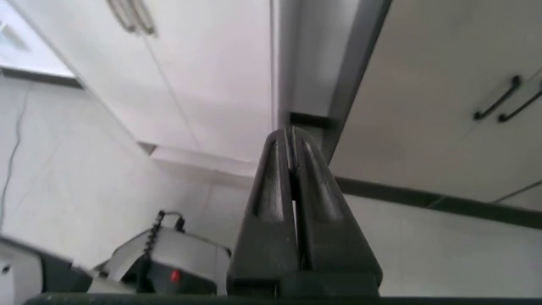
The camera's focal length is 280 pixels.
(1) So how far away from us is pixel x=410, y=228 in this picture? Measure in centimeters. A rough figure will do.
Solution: 105
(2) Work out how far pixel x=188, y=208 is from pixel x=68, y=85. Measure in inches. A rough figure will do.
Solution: 33
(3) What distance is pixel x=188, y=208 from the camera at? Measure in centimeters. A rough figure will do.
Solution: 109
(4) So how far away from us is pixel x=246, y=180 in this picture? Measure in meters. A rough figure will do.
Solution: 1.11
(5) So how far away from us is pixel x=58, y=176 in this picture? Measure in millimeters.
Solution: 1146
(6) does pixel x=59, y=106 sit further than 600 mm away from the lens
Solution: Yes
